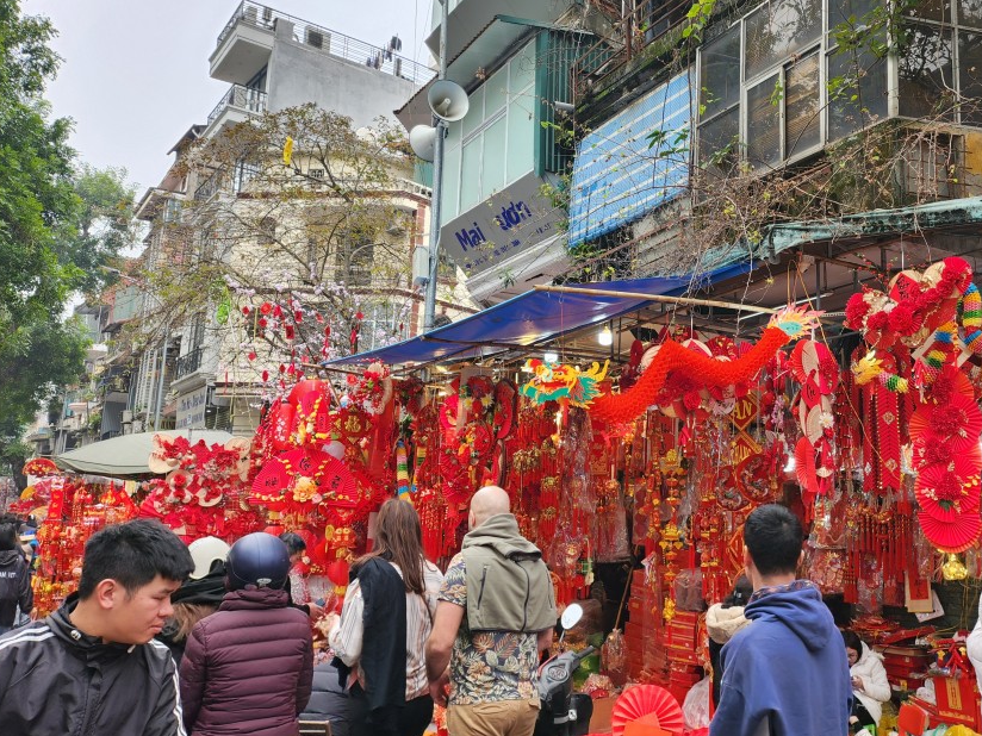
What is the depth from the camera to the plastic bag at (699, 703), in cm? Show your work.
Edge pixels: (696, 681), (700, 728)
Real span across the view ≈ 28.7 cm
Span in the image = √((700 − 696)² + (728 − 681)²) = 47 px
Focal length ≈ 830 px
Distance from the camera = focal length × real span ÷ span in the image = 830 × 28.7 ÷ 47 = 506.8 cm
